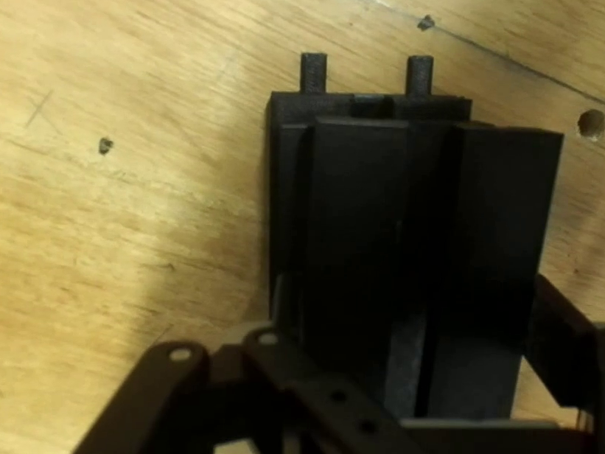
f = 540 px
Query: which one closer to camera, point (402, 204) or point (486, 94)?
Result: point (402, 204)
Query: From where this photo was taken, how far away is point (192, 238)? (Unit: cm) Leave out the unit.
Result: 19.2
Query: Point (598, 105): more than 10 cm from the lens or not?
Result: yes
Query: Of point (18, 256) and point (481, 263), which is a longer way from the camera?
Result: point (18, 256)
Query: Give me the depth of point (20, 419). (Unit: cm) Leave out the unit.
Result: 21.0
